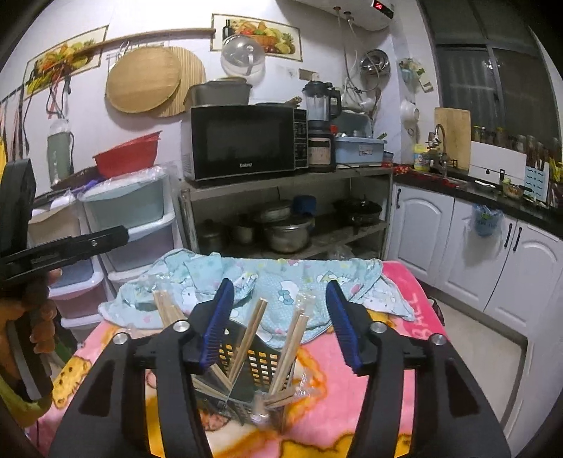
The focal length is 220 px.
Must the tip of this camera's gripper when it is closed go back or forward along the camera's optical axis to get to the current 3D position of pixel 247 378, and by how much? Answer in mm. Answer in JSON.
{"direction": "forward", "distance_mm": 107}

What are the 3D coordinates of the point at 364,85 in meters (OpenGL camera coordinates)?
(0.668, 1.144, -1.314)

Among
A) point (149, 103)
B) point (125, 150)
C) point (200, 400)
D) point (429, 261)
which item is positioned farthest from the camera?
point (429, 261)

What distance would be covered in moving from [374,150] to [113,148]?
1.27 metres

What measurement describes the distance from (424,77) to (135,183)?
2.04 meters

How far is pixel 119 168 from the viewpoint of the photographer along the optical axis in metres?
0.56

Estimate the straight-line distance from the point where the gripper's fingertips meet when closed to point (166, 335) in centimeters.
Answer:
7.6

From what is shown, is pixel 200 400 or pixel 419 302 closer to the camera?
pixel 200 400

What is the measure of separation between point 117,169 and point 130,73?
54.0cm

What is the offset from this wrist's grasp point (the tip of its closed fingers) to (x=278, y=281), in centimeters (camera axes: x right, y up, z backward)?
(-0.4, -8.0, -36.7)

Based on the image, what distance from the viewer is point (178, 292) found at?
1.523 feet

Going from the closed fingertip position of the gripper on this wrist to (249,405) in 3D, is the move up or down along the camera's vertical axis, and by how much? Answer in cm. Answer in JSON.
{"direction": "down", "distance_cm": 14.6}

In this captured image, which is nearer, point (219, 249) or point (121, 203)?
point (121, 203)

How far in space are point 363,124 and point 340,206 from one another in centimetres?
57.3

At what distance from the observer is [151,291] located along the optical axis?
0.48 metres

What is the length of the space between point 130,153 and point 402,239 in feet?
4.92

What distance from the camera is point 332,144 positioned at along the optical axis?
0.90m

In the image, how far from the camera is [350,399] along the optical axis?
9.56 inches

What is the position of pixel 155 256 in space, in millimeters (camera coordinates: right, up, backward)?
(-467, -94, -717)

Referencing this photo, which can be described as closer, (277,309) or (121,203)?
(277,309)

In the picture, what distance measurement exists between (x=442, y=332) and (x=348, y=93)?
5.019ft

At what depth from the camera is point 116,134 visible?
0.71 m

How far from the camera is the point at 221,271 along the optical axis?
1.719ft

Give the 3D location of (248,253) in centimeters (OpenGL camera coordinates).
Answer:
(-13.9, -10.2, -98.2)

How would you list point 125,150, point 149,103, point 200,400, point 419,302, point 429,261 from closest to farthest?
point 200,400
point 419,302
point 125,150
point 149,103
point 429,261

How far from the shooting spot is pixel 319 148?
89.4 centimetres

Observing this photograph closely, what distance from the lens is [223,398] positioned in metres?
0.18
